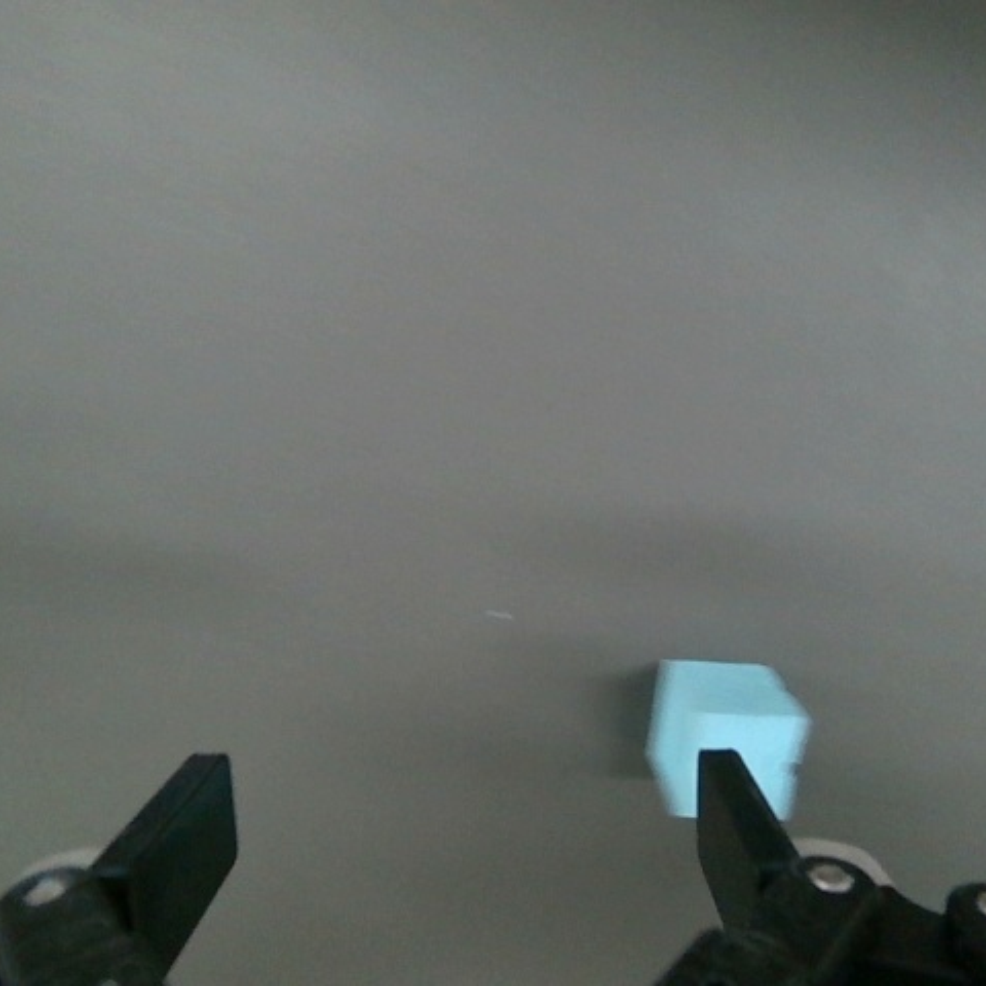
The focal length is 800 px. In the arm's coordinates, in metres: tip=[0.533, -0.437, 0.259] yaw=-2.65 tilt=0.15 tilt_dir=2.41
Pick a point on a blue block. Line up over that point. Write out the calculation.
Blue block: at (728, 734)
Where the gripper would land: (472, 505)
Gap right in the image ≈ 0.124 m
Gap up in the image ≈ -0.107 m
Image right, in the arm's axes = (cos(yaw), sin(yaw)) = (cos(-2.65), sin(-2.65)) = (-0.882, -0.472)
Image up, in the arm's axes = (-sin(yaw), cos(yaw)) = (0.472, -0.882)
Move = gap right × image right + gap up × image up = 0.124 × (-0.882, -0.472) + (-0.107) × (0.472, -0.882) = (-0.160, 0.036) m
Target = tip + move = (0.533, -0.437) + (-0.160, 0.036) = (0.373, -0.401) m
Length of the move = √((-0.160)² + 0.036²) = 0.164 m
Lined up already (within 0.02 m)? 0.164 ≥ 0.02, so no
